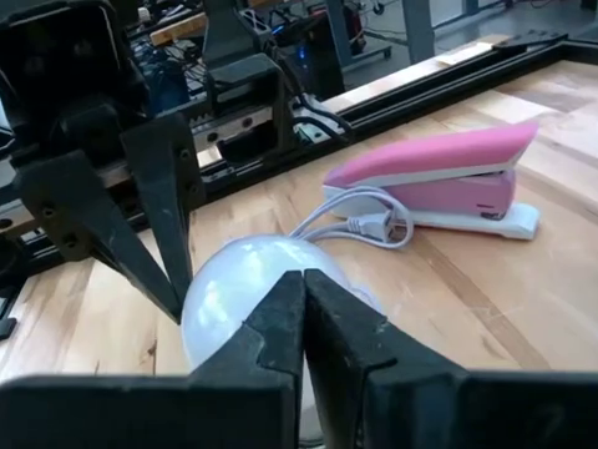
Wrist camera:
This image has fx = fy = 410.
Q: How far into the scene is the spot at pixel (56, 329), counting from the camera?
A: 35 cm
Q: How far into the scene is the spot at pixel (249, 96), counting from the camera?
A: 21 cm
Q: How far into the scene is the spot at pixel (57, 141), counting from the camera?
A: 16 cm
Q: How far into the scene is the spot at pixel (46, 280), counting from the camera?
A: 43 cm
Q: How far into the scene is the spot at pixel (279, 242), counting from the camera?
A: 15 cm
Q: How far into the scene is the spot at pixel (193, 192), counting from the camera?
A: 18 cm
